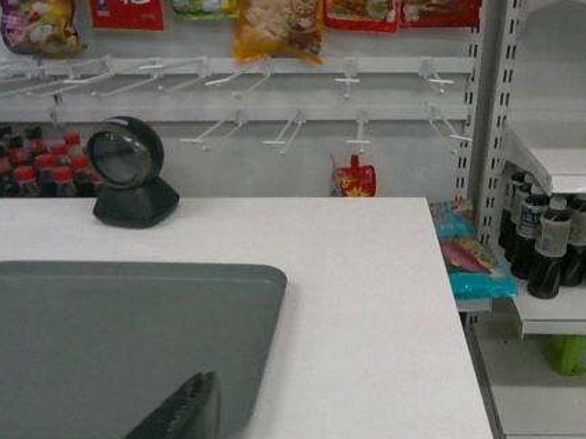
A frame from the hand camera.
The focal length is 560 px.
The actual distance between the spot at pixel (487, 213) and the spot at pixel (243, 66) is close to 62 centimeters.
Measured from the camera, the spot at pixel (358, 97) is 117 centimeters away.
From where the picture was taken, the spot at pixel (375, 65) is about 114 centimeters away.
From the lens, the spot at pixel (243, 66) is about 116 centimeters away.
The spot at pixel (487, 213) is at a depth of 125 centimeters.
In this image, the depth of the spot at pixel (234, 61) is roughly 116 centimeters.
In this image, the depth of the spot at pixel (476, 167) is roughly 123 centimeters.
